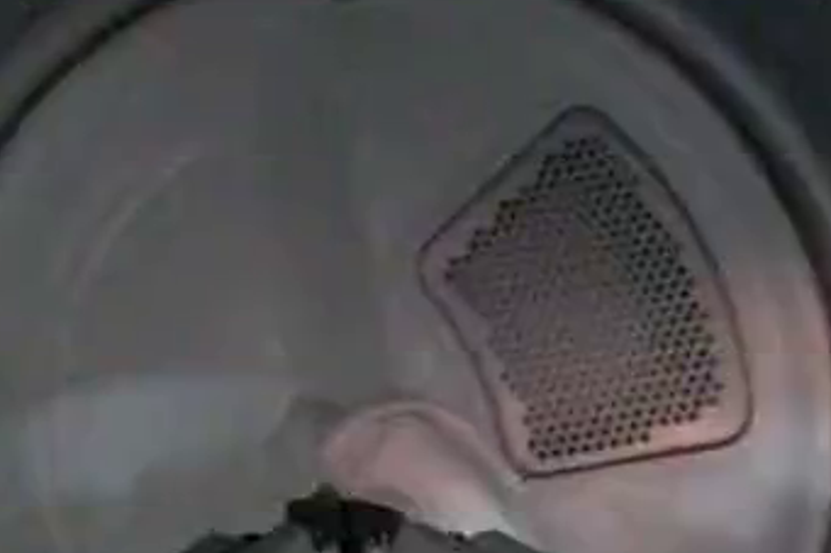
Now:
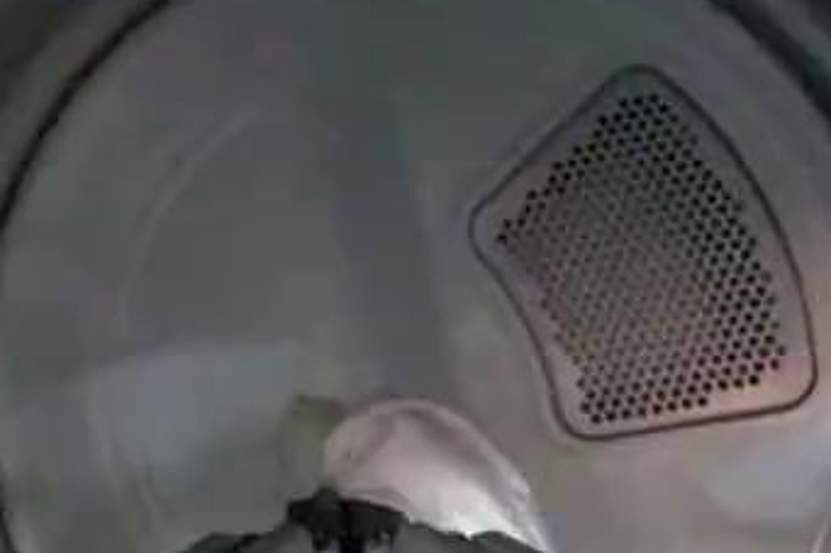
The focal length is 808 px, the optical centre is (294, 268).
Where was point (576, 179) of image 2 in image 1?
[522, 218]
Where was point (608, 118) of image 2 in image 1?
[553, 158]
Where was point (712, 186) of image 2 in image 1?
[652, 227]
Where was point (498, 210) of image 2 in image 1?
[445, 248]
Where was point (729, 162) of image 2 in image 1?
[669, 204]
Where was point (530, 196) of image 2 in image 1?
[476, 234]
